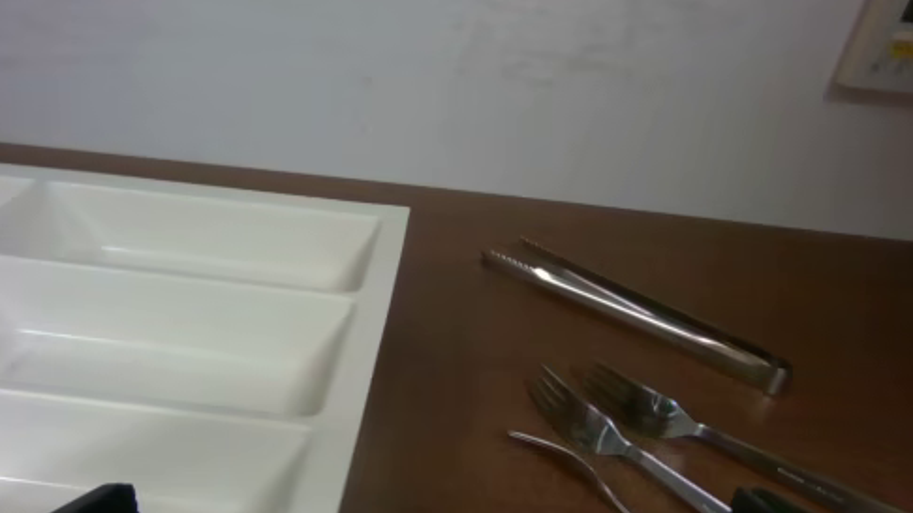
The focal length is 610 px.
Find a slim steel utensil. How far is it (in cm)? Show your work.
Location: (739, 357)
Edge pixels: (541, 267), (786, 380)
Size in pixels = sqrt((786 - 541)^2 + (380 - 267)^2) = 270 px
Actual size ≈ 18.4 cm
Distance = focal length * actual size / size in pixels = 610 * 18.4 / 270 = 41.6 cm
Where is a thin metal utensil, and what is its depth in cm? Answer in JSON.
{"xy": [647, 410], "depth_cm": 34.5}
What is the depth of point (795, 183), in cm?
59.3
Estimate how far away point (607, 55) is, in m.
0.543
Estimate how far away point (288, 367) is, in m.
0.356
